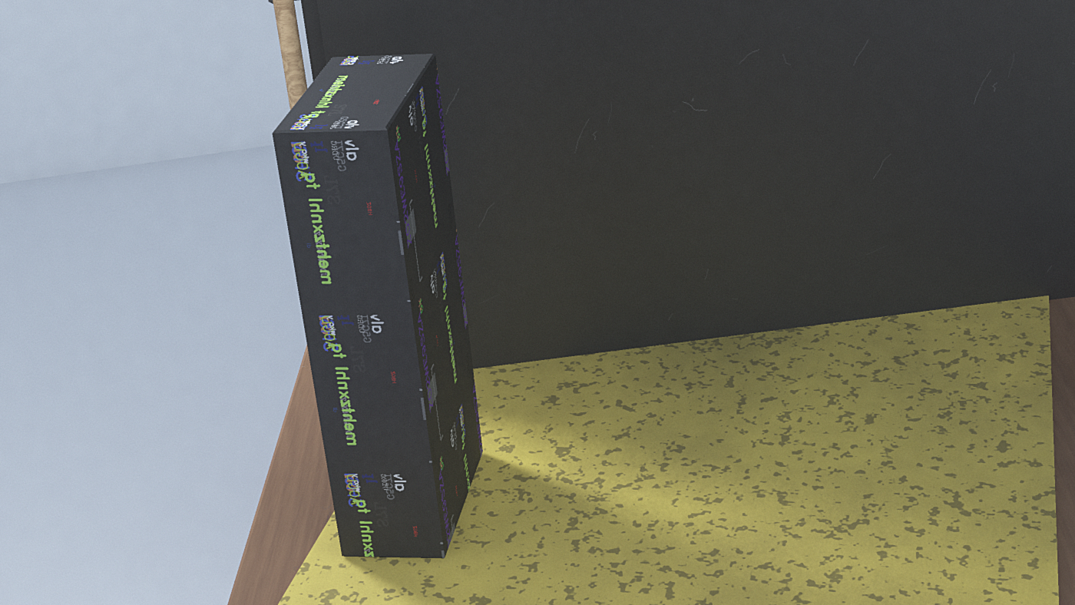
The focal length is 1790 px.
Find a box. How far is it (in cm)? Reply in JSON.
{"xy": [382, 301], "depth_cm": 65.2}
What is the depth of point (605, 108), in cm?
79.0
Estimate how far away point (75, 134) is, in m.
3.758
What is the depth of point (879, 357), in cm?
81.4
